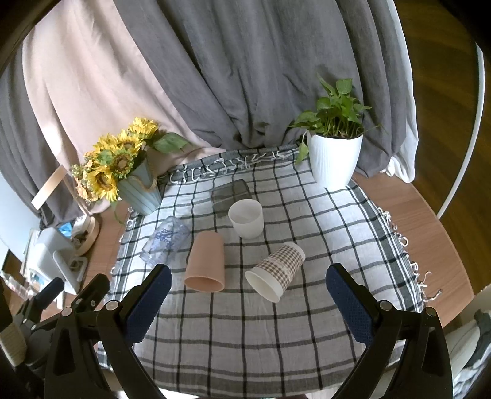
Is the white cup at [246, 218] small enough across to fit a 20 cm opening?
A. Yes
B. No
A.
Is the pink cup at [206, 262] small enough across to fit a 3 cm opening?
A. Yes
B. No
B.
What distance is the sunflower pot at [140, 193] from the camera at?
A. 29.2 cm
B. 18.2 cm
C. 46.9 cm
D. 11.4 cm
C.
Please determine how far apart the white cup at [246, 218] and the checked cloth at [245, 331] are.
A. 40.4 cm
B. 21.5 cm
B.
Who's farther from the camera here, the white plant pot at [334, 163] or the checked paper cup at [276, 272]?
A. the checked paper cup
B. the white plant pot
B.
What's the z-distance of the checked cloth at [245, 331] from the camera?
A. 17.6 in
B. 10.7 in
B.
